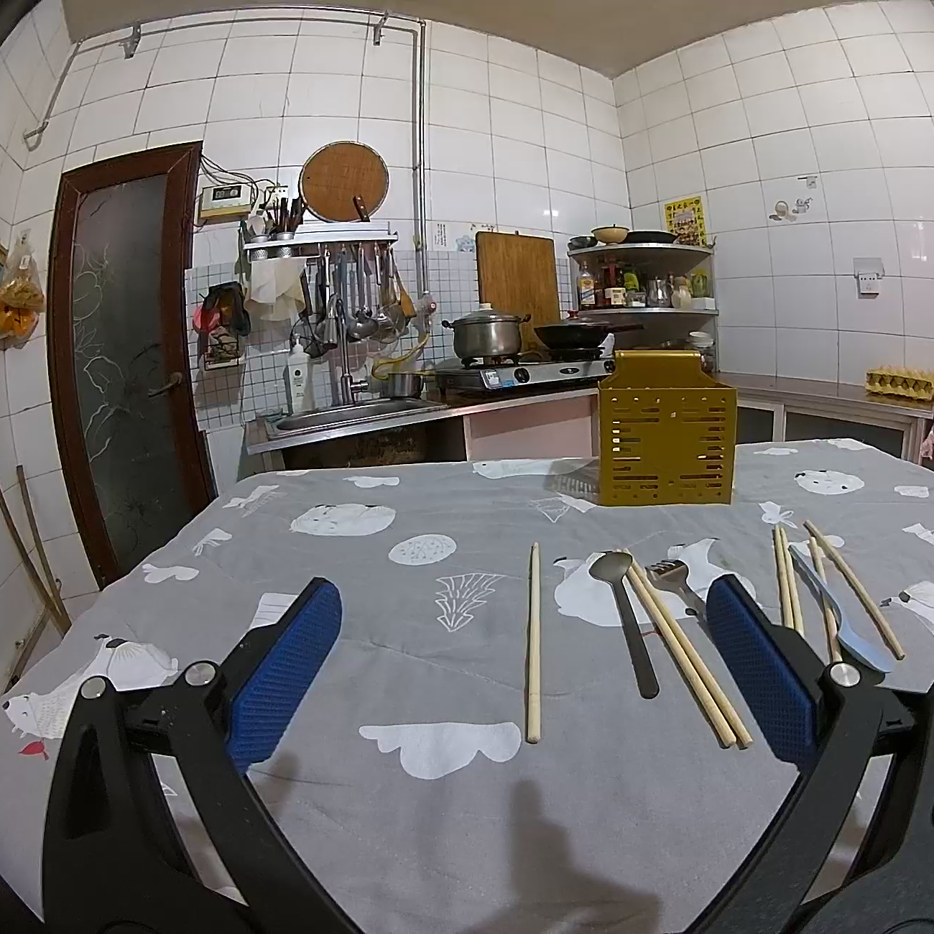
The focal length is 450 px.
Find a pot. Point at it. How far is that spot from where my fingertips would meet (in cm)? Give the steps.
Where the fingertips would meet: at (519, 574), depth ≈ 13.1 cm
Pot: at (486, 335), depth ≈ 149.0 cm
Forward = object depth - fingertip depth = 149.0 - 13.1 = 135.9 cm
Right of the fingertips ≈ -11.9 cm
Down from the fingertips ≈ -45.8 cm
Total distance = √(forward² + right² + down²) = √(135.9² + (-11.9)² + (-45.8)²) = 143.9 cm
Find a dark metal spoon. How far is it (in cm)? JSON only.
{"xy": [627, 626], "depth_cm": 26.8}
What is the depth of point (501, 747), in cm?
17.9
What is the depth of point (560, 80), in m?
1.862
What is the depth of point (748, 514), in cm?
42.1
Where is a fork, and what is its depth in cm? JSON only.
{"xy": [676, 584], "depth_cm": 31.1}
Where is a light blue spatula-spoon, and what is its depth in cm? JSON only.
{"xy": [838, 611], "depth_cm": 23.4}
